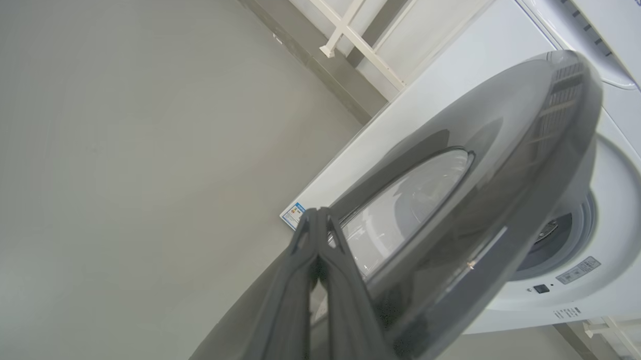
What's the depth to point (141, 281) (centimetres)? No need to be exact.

That's 54 centimetres.

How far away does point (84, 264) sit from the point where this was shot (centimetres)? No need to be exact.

About 50 centimetres from the camera.

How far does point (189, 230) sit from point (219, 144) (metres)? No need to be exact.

0.30 metres or so.

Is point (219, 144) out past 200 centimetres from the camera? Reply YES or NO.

NO

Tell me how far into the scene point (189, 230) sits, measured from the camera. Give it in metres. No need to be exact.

Estimated at 0.65 metres.

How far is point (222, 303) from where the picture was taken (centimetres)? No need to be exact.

Around 61 centimetres.

